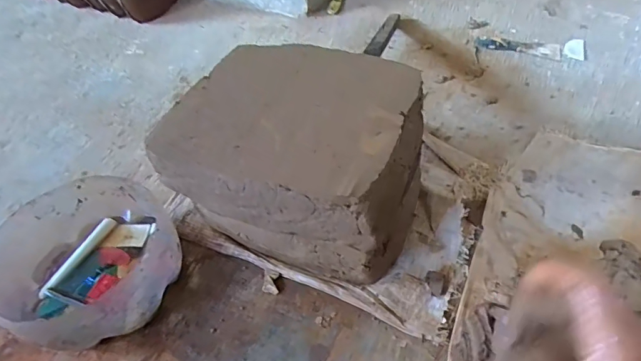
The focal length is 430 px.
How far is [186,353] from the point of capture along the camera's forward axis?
608mm

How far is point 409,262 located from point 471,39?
627mm

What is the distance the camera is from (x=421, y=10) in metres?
1.130

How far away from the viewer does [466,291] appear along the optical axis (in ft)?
1.995

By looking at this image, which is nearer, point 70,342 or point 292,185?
point 292,185

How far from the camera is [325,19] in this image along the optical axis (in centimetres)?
115.9

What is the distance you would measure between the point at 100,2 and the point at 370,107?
0.974 m

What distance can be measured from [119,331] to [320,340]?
10.69 inches

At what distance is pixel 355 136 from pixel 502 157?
387mm

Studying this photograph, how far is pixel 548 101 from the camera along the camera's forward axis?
33.64 inches

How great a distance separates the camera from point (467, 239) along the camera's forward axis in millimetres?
668

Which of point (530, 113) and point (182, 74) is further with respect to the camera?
point (182, 74)

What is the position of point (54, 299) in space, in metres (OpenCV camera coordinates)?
(-0.390, 0.176, 0.653)

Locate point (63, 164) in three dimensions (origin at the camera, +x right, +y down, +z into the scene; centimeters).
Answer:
(-49.7, -2.9, 86.9)

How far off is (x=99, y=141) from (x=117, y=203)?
0.260m

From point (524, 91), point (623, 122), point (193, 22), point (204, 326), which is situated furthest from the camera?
point (193, 22)

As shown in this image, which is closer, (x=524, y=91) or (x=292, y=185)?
(x=292, y=185)

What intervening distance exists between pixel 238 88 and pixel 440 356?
45.4 cm

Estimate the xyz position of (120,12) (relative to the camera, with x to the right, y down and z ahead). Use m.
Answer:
(-0.527, -0.445, 1.192)

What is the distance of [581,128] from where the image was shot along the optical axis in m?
0.786

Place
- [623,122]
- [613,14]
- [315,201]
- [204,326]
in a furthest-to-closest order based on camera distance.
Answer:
[613,14]
[623,122]
[204,326]
[315,201]

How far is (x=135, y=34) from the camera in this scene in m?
1.186

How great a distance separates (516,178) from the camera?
2.390ft
